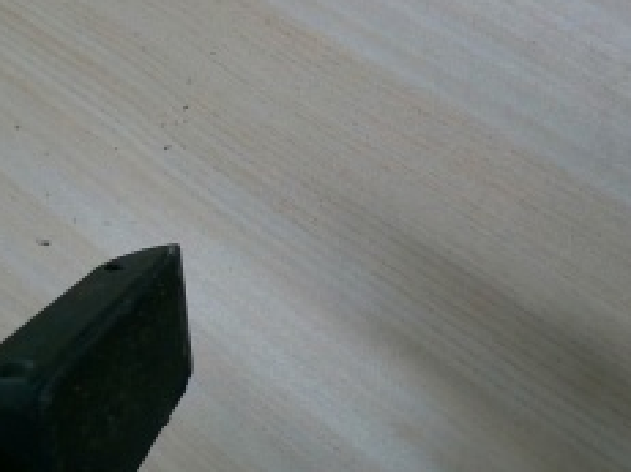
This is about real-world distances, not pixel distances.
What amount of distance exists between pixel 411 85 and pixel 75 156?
3.91 inches

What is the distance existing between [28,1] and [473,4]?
0.448ft

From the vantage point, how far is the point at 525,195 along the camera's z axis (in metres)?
0.13

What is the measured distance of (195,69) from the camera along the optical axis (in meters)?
0.17

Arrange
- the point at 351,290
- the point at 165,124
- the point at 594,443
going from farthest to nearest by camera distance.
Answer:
1. the point at 165,124
2. the point at 351,290
3. the point at 594,443

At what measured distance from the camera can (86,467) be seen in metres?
0.07

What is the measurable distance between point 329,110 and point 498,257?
5.7cm

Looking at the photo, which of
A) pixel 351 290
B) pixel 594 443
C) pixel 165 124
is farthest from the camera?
pixel 165 124

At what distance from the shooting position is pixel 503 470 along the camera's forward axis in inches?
5.06

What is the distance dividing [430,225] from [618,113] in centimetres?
5.0

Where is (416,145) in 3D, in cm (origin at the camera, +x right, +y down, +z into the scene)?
(2.5, -2.2, 14.4)

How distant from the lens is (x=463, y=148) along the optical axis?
0.14 meters

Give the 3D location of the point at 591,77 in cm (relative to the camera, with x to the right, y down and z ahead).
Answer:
(6.4, -3.7, 13.0)

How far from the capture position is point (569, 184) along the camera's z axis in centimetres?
12.9

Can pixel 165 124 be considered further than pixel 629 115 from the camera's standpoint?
Yes

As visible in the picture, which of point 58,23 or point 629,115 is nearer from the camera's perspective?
point 629,115

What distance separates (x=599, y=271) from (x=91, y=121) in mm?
144

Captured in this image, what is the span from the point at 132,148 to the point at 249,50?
0.04 metres

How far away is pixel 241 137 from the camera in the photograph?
0.16 metres

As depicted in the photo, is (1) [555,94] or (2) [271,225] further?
(2) [271,225]

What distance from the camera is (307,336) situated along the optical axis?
0.488ft

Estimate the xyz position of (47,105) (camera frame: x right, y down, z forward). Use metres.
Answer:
(-0.078, -0.039, 0.186)

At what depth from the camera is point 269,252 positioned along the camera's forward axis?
0.508 feet
